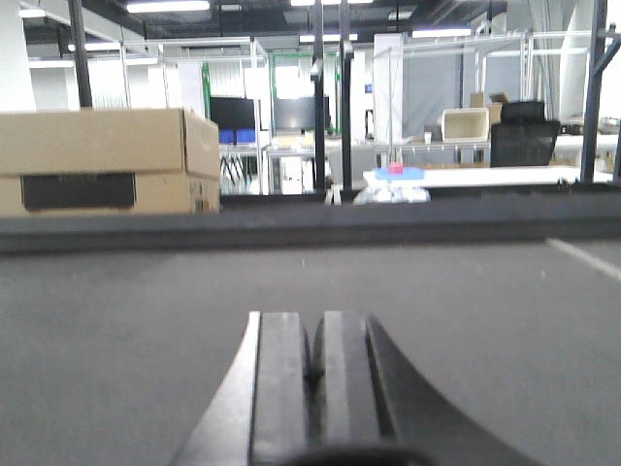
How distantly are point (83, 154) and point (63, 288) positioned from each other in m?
0.316

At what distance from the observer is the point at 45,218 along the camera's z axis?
3.247 ft

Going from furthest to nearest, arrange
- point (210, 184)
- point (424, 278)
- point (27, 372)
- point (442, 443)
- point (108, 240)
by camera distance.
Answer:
1. point (210, 184)
2. point (108, 240)
3. point (424, 278)
4. point (27, 372)
5. point (442, 443)

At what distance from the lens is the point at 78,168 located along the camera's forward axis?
3.281ft

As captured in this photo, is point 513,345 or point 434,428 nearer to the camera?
point 434,428

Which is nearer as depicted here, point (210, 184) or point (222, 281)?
point (222, 281)

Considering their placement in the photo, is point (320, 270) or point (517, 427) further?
point (320, 270)

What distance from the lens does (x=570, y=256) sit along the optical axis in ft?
2.797

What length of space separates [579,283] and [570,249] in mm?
215

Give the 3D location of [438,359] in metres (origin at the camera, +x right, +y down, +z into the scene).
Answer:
(0.135, 0.151, 0.510)

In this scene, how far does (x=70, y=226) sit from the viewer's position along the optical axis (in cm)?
99.4

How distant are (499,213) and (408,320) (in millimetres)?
495

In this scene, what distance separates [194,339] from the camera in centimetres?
59.3

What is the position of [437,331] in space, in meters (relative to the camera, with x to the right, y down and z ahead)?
(0.152, 0.137, 0.576)

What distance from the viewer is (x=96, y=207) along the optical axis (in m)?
1.036

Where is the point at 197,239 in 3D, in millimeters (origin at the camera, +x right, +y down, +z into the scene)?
(-235, 46, 1002)

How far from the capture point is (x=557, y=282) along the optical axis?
71.9cm

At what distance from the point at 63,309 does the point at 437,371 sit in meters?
0.542

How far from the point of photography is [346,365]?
0.306 ft

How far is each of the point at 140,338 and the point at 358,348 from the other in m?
0.567

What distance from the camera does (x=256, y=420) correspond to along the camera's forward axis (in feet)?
0.265

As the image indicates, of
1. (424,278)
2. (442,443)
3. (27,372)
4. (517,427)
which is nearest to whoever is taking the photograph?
(442,443)

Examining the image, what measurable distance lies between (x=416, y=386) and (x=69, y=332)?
65.1 cm
